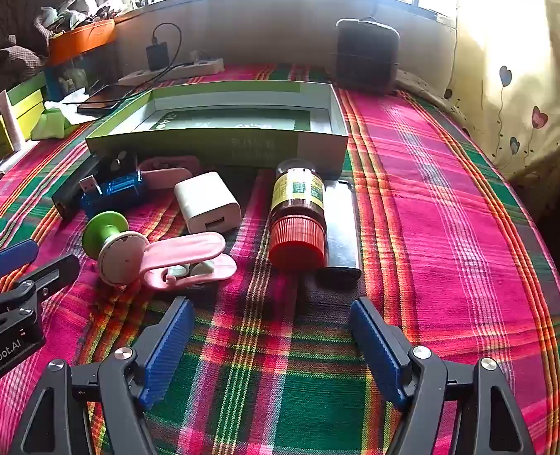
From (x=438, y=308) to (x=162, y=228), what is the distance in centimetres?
18.0

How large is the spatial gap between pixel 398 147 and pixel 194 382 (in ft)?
0.891

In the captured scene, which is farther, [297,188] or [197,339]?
[297,188]

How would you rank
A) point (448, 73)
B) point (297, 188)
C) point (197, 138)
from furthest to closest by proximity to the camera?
1. point (448, 73)
2. point (197, 138)
3. point (297, 188)

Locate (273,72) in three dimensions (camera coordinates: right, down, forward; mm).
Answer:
(-11, -322, 462)

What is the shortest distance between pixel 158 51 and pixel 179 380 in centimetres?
63.5

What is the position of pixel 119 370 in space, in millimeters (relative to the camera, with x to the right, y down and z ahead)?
(-48, 43, 57)

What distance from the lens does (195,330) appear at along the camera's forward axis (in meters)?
0.113

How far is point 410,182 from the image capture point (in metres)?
0.201

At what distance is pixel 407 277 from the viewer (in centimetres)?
13.5

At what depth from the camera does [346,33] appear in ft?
1.081

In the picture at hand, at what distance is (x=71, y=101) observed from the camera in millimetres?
314

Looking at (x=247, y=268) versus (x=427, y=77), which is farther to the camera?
(x=427, y=77)

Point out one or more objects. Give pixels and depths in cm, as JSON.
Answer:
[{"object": "plaid cloth", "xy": [417, 214], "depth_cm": 17.3}, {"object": "open green box", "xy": [222, 140], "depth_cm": 18.7}, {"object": "green-and-white spool", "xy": [116, 248], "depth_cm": 11.0}]

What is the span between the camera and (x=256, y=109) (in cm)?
29.3

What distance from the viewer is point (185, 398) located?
0.089 metres

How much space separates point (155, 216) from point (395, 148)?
237 millimetres

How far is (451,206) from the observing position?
0.183 metres
